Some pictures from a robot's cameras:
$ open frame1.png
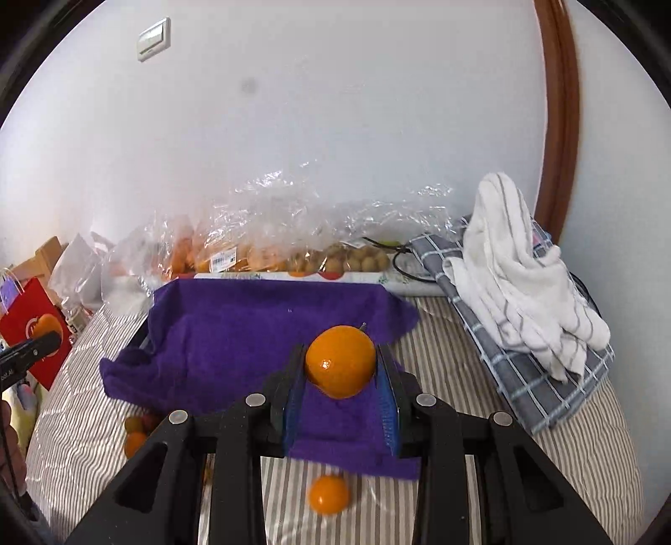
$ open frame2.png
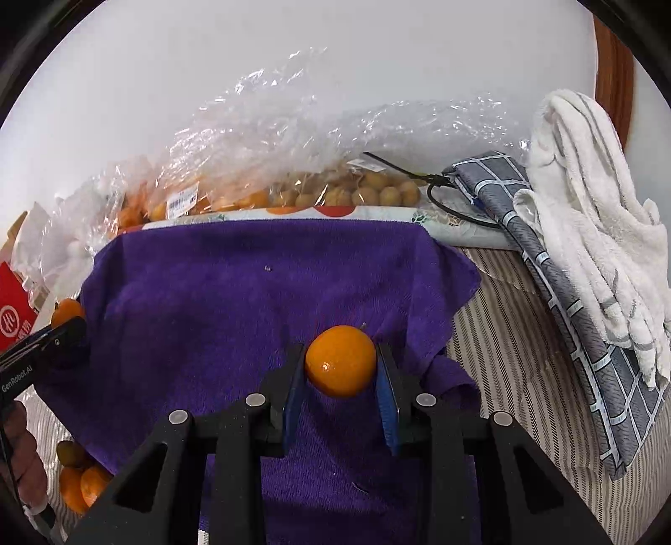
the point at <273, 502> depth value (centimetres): 9.4
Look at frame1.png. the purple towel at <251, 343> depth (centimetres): 29.8
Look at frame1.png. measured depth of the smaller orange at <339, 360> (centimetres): 10.1
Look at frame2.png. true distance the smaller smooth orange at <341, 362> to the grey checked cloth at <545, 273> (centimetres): 15.3
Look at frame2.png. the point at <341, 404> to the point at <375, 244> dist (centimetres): 11.1
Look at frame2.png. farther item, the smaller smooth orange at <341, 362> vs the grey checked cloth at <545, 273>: grey checked cloth
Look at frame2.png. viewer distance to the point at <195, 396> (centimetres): 13.5
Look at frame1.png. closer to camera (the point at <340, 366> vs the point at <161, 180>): point at <340, 366>
